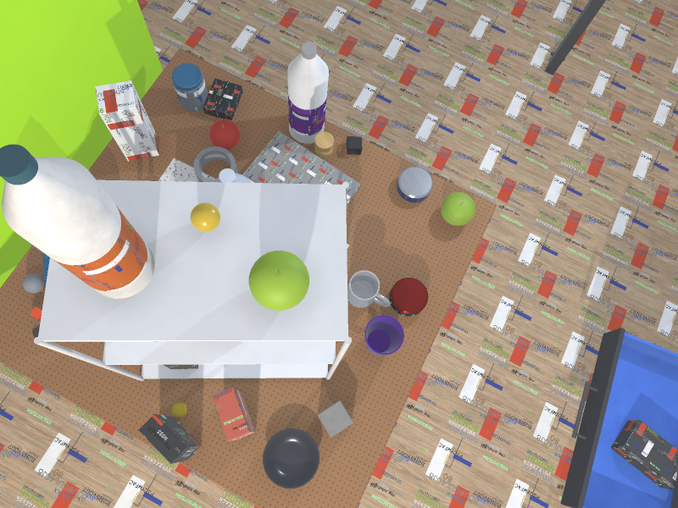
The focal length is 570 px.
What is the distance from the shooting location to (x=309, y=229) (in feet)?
2.624

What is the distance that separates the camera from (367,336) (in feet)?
4.139

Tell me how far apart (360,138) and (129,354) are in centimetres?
74.8

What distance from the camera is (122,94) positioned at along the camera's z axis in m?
1.188

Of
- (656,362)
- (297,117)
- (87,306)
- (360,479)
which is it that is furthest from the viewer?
(656,362)

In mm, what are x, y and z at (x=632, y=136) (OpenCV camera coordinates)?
(1158, -463, 2242)

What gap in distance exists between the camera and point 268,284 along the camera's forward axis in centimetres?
70.1

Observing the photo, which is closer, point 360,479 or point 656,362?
point 360,479

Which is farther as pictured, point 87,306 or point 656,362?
point 656,362

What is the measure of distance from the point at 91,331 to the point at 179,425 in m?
0.501

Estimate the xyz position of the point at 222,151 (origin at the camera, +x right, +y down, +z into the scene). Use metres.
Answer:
(-0.275, -0.241, 1.344)

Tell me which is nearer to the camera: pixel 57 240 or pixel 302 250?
pixel 57 240

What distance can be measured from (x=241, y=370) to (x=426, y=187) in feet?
1.985

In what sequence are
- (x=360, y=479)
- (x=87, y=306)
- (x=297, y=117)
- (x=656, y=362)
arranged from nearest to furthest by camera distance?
(x=87, y=306)
(x=360, y=479)
(x=297, y=117)
(x=656, y=362)

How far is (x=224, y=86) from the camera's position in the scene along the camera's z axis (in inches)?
55.83

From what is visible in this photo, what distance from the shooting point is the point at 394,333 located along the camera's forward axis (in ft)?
4.089

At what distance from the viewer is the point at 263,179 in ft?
4.441

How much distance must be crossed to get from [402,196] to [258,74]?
1.102 metres

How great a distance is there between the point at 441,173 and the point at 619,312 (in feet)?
2.648

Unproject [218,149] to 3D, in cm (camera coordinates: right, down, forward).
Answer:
(-28.6, -24.7, 134.5)

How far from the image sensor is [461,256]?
1.358 meters

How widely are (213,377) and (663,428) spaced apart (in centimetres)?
123.6

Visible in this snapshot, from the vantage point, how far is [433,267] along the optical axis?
4.412 feet
